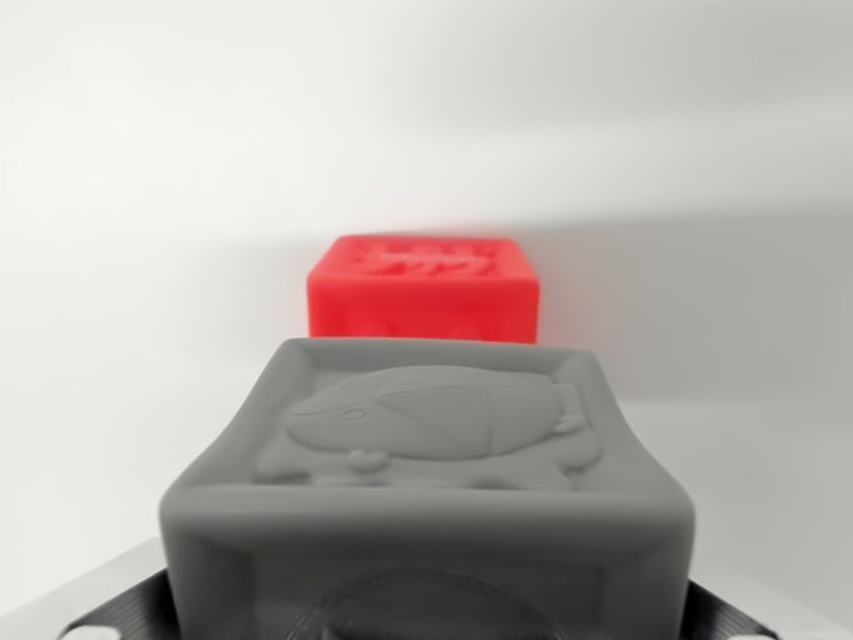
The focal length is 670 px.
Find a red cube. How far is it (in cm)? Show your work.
Pixel: (377, 286)
Edge pixels: (308, 284), (538, 291)
Apparent span = sqrt((538 - 308)**2 + (291 - 284)**2) = 230 px
Actual span ~ 5.3 cm
Depth = focal length * actual span / apparent span = 670 * 5.3 / 230 = 15.4 cm
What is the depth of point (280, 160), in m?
0.197
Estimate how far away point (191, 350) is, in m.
0.214
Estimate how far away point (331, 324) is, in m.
0.159
